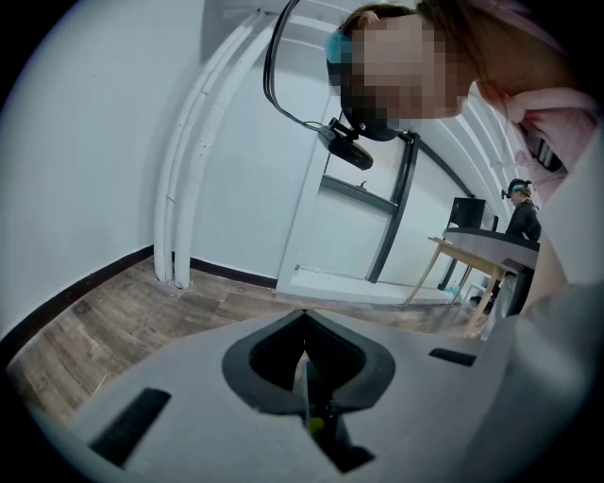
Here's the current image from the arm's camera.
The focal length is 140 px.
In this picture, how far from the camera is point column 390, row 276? Approx. 1497 millimeters.
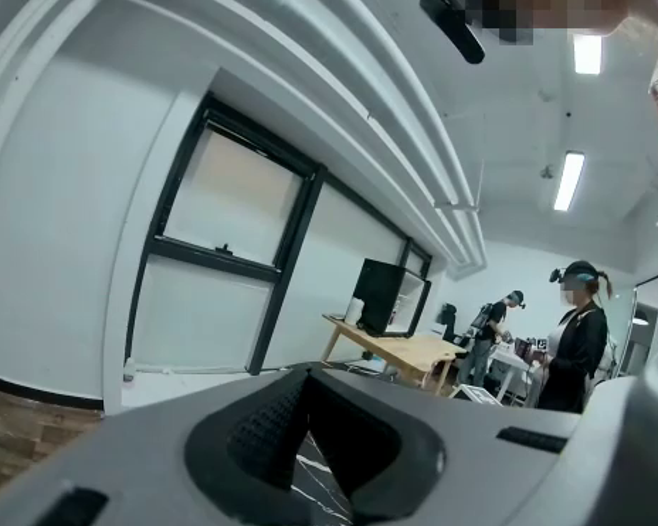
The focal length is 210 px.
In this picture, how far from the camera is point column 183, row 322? Approx. 1117 millimeters.
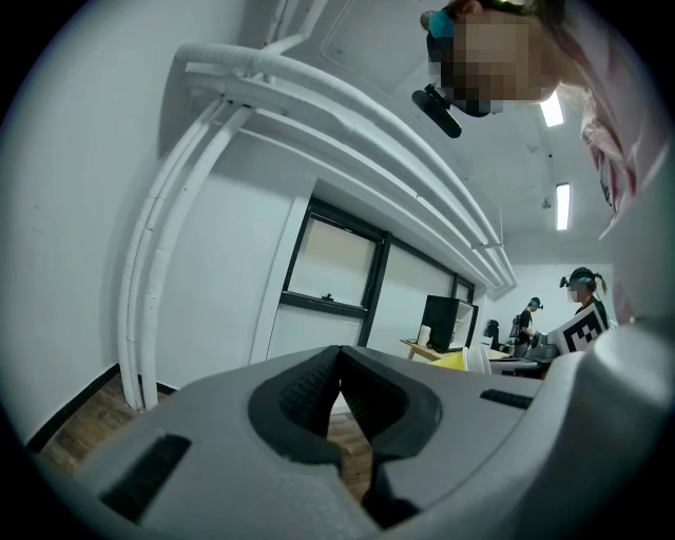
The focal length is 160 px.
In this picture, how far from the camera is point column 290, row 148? Approx. 969 millimeters.
